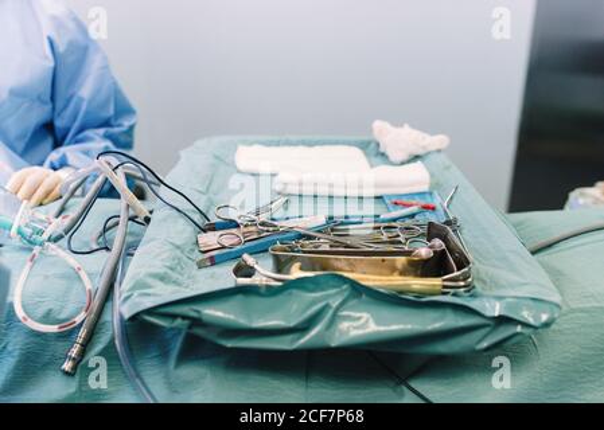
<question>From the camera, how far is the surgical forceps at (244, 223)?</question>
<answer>1294 millimetres</answer>
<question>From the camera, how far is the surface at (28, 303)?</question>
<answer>1165 millimetres</answer>
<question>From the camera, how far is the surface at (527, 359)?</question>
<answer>1149 millimetres</answer>
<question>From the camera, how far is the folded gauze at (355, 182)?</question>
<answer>1452 millimetres</answer>
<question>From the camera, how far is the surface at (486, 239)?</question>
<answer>1257 millimetres</answer>
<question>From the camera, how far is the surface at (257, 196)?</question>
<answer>1441 millimetres</answer>
